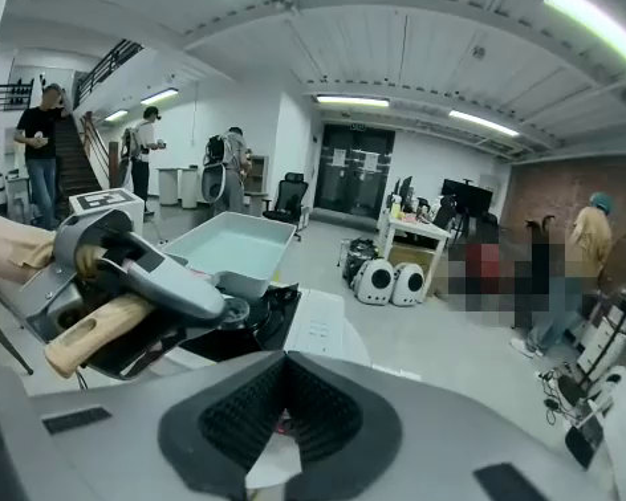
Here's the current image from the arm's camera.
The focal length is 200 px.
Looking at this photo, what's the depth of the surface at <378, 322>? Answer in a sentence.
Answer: The surface at <378, 322> sits 163 cm from the camera.
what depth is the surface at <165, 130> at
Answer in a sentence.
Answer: The photo places the surface at <165, 130> at a depth of 335 cm.
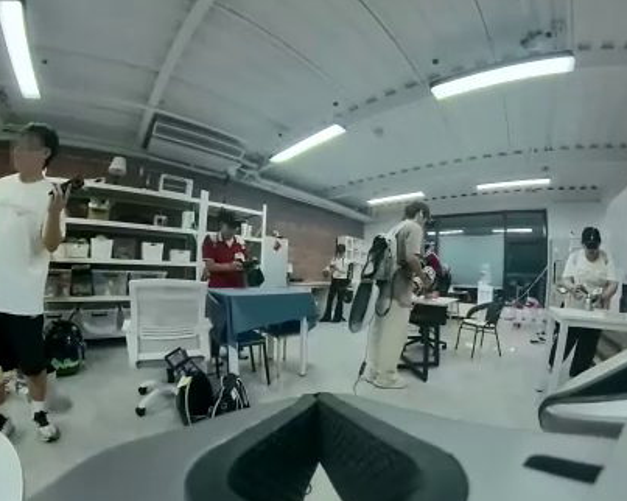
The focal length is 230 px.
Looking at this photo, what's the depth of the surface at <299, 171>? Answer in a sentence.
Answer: The surface at <299, 171> sits 421 cm from the camera.
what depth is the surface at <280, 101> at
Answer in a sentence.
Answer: The photo places the surface at <280, 101> at a depth of 243 cm.
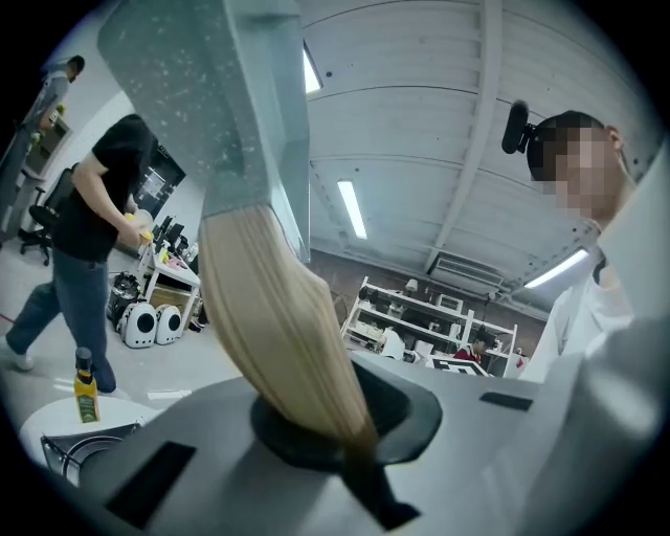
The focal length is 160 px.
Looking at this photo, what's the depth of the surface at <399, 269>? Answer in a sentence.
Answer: The surface at <399, 269> sits 331 cm from the camera.
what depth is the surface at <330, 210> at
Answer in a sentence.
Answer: The photo places the surface at <330, 210> at a depth of 283 cm.
